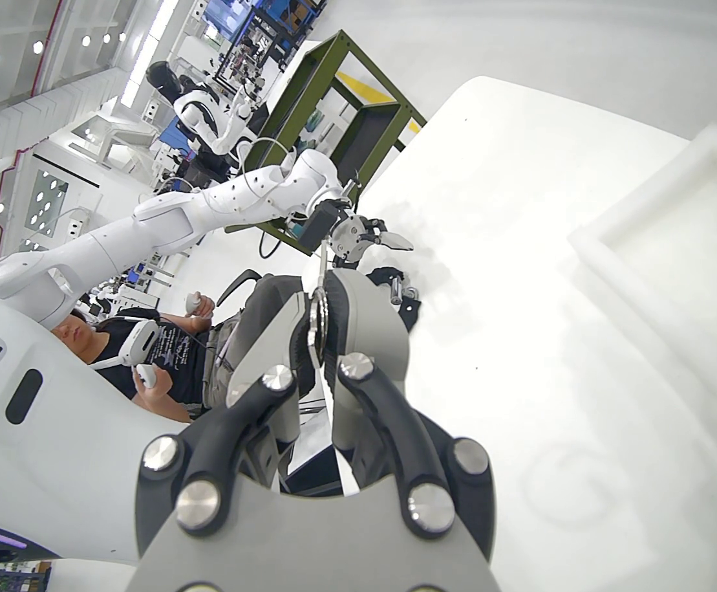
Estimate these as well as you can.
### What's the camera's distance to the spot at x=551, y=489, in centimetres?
30.1

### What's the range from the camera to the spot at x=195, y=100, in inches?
69.5

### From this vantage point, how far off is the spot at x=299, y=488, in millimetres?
926

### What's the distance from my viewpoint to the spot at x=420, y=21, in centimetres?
229.1

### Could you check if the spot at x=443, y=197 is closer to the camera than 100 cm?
yes

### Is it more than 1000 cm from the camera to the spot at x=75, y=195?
no

